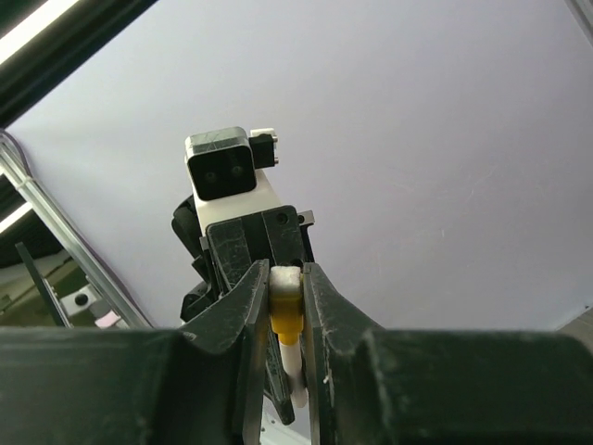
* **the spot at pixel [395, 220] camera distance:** 0.712 m
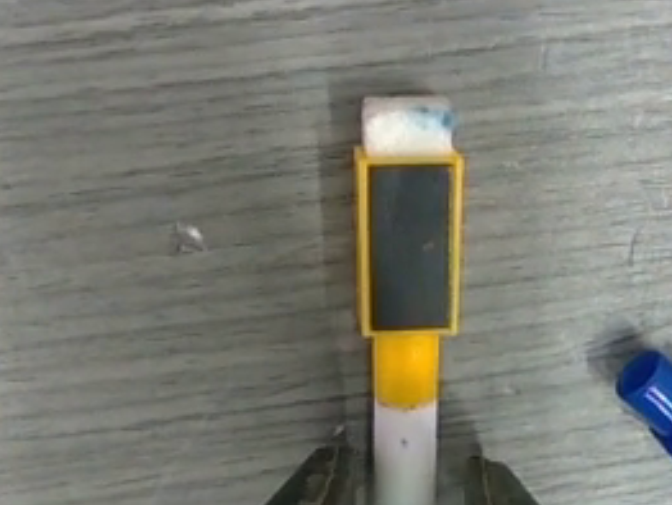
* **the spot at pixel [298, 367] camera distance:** 0.144 m
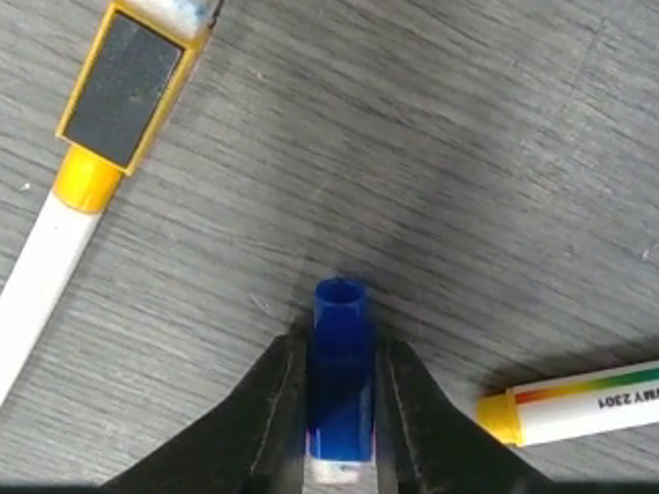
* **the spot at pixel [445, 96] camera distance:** 0.124 m
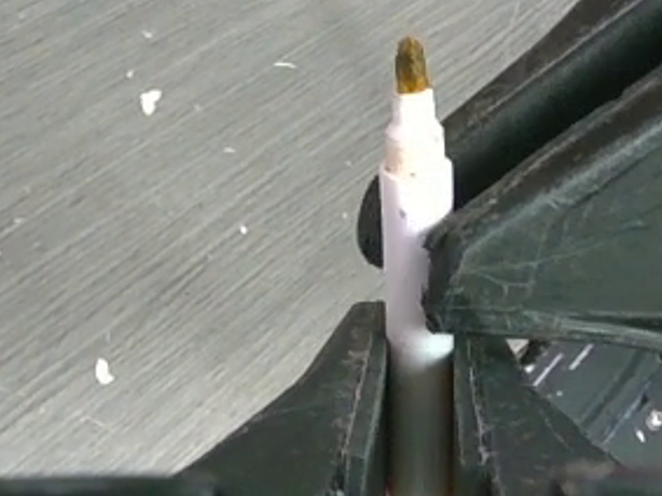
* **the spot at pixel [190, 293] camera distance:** 0.367 m
